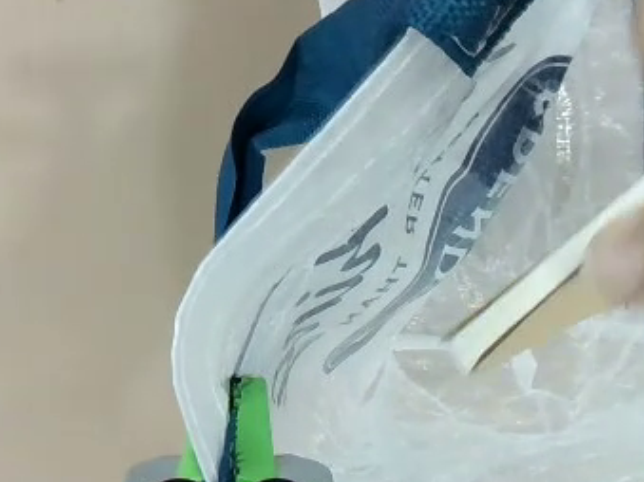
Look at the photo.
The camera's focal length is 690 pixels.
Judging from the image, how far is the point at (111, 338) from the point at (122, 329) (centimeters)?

Straight line: 0.9 cm.

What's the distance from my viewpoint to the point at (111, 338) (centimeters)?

Estimated at 36.2 cm.

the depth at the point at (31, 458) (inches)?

Somewhere near 14.5 in.

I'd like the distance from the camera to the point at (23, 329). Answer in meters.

0.350 m, roughly.

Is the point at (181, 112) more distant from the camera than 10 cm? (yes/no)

Yes.

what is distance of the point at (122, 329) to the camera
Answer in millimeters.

Somewhere near 362 mm.

